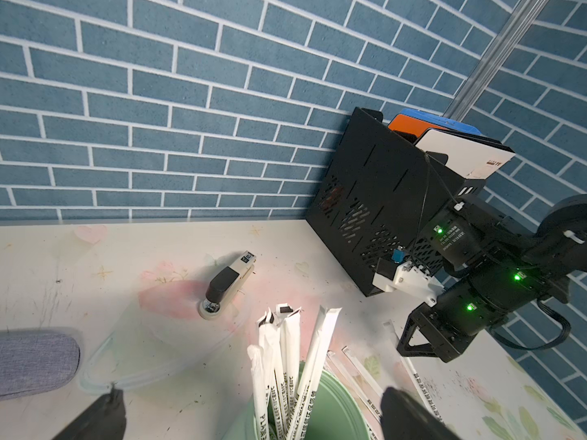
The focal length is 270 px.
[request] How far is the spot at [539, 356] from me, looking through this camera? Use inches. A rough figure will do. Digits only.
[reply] 26
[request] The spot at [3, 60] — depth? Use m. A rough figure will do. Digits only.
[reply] 0.31
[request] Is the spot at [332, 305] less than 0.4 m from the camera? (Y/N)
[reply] N
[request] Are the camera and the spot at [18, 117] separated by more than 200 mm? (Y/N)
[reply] Y
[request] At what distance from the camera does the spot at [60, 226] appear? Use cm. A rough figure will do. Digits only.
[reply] 42
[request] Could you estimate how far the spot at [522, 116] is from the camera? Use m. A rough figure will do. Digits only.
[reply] 0.69
